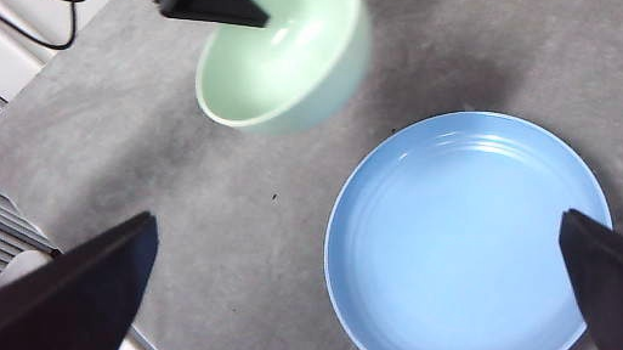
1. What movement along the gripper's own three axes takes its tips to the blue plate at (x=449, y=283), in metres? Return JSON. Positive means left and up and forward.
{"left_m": -0.06, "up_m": -0.18, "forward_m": 0.20}
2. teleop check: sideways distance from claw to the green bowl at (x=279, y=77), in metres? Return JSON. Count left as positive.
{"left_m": 0.06}
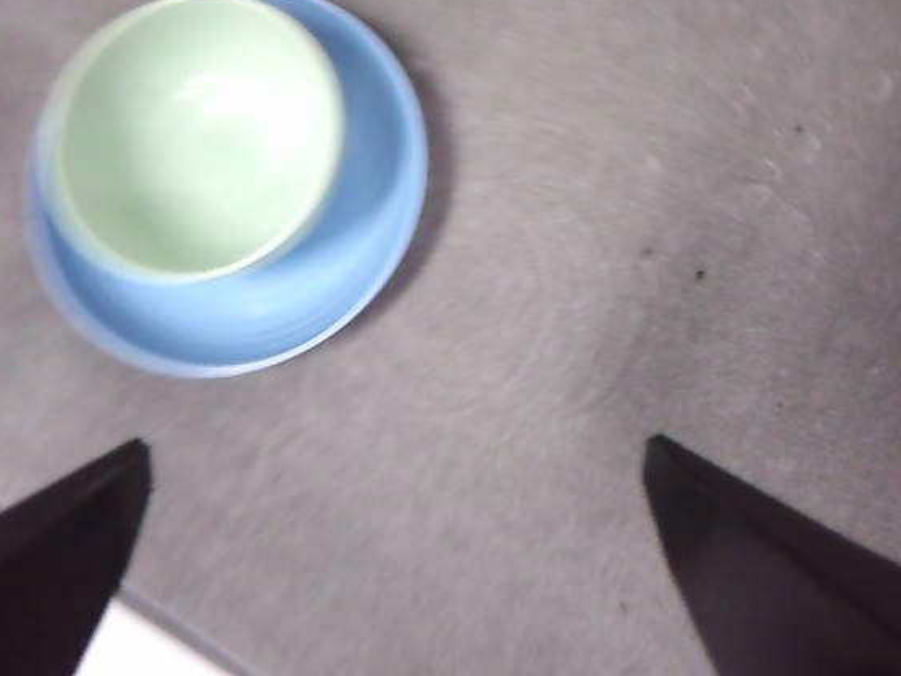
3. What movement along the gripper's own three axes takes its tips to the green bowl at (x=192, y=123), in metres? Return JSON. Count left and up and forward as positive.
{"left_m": 0.10, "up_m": 0.02, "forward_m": 0.27}
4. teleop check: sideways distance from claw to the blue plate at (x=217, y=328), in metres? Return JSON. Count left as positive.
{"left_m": 0.09}
